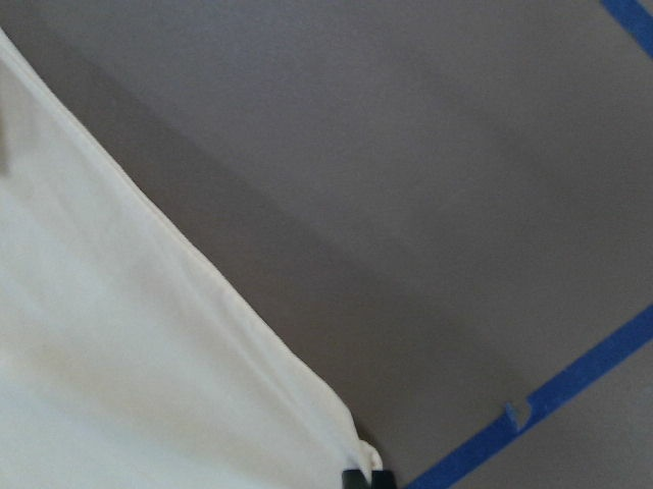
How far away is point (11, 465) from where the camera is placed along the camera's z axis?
0.205 metres

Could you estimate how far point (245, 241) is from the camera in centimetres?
19.3

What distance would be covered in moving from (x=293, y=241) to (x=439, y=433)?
0.093m

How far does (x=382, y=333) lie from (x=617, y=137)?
0.373 feet

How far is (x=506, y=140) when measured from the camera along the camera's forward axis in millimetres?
178

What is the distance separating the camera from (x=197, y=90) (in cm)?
19.6

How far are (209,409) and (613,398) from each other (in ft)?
0.506

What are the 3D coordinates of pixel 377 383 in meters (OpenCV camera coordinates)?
(0.019, 0.055, 0.185)

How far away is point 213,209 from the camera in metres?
0.195

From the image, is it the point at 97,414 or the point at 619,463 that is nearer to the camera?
the point at 619,463

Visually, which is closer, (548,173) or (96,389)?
(548,173)

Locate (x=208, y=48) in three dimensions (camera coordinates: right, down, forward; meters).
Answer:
(-0.049, -0.081, 0.196)

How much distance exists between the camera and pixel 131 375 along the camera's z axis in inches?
7.81

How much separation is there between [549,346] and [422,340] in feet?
0.152

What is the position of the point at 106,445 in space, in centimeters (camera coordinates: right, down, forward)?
(-9.4, 8.6, 19.9)

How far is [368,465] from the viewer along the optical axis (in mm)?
177

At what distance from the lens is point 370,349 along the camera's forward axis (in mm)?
185

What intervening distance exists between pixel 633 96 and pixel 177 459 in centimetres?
22.6

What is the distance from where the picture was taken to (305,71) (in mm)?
190

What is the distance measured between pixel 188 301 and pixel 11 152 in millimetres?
105
